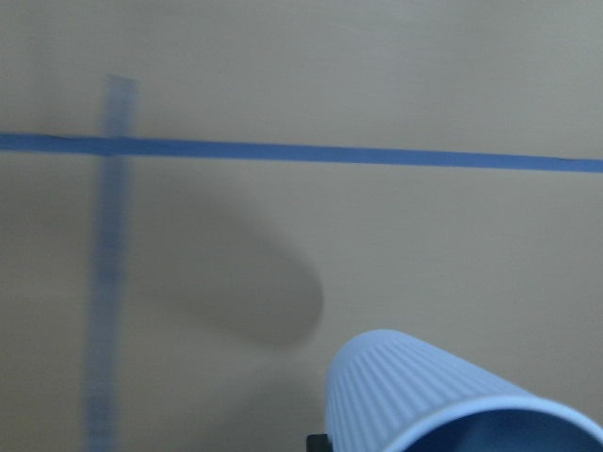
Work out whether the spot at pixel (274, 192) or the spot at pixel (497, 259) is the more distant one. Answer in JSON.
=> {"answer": "spot at pixel (497, 259)"}
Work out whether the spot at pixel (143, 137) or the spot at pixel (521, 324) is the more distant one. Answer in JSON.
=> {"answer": "spot at pixel (521, 324)"}
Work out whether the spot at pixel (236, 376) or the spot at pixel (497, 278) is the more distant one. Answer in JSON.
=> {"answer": "spot at pixel (497, 278)"}
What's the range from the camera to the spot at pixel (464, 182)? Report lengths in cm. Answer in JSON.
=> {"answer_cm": 29.4}
